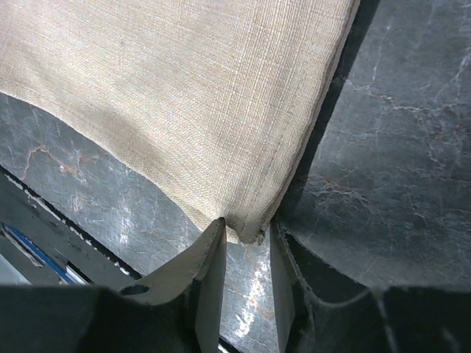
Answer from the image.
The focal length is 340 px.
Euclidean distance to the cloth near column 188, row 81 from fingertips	6.9 centimetres
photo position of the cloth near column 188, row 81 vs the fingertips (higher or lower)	higher
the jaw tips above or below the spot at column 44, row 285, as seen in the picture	above
